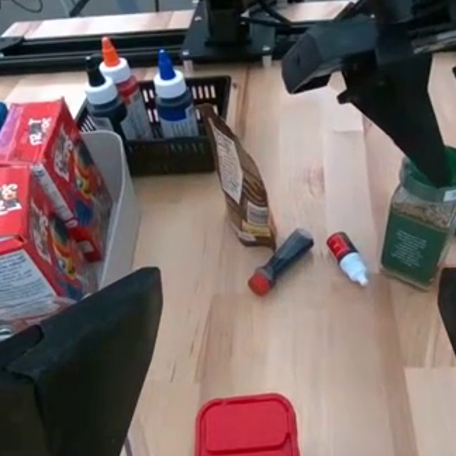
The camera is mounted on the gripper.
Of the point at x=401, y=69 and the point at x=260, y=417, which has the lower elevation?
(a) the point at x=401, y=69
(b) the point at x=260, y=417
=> b
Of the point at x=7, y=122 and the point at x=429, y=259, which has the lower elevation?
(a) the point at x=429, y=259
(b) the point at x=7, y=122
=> a
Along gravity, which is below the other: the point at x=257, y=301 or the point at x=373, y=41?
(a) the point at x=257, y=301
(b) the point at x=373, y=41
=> a
